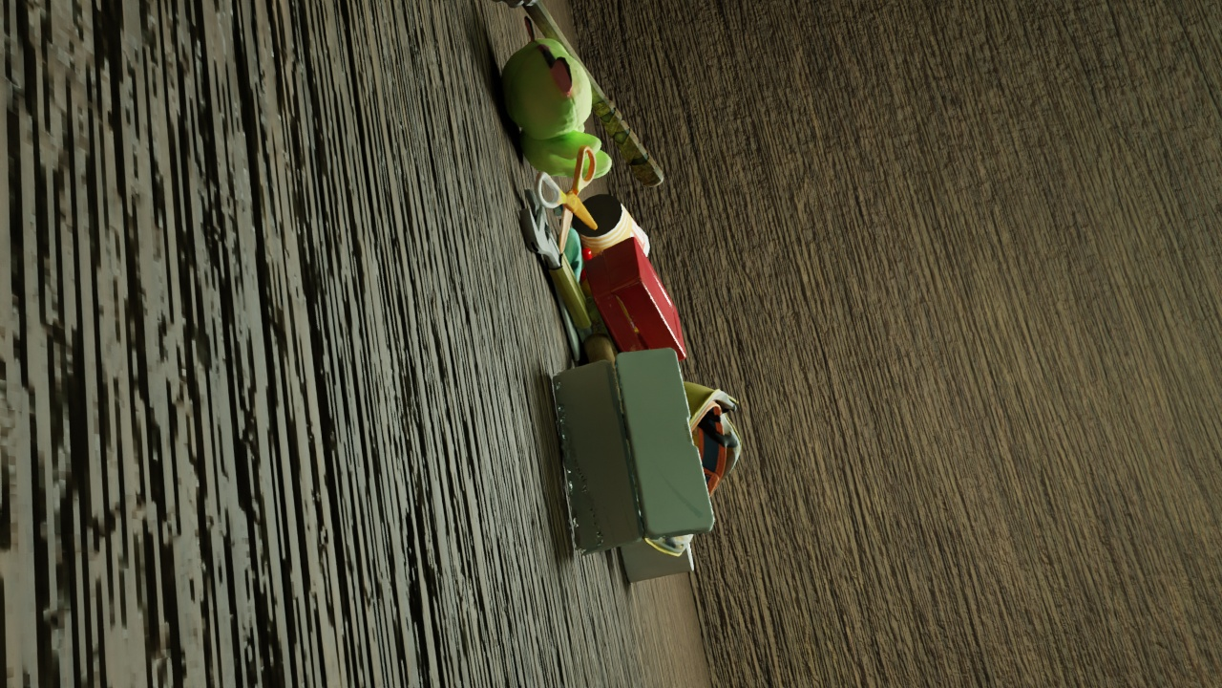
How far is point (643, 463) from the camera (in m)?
0.840
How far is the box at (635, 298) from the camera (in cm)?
120.5
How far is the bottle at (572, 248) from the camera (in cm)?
128.4
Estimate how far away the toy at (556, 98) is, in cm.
102.7
